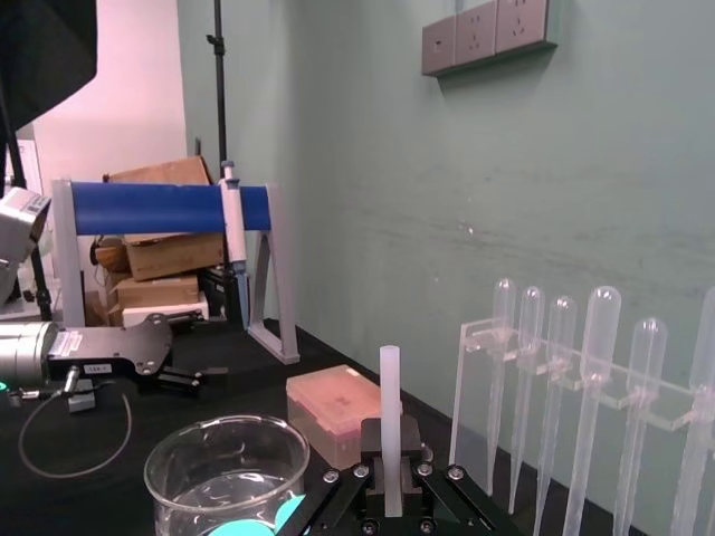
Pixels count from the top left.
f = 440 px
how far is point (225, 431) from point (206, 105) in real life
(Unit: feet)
7.3
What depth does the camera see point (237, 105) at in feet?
5.8
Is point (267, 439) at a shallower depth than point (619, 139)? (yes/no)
yes
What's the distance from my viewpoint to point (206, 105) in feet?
7.2
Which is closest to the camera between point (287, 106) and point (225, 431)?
point (225, 431)
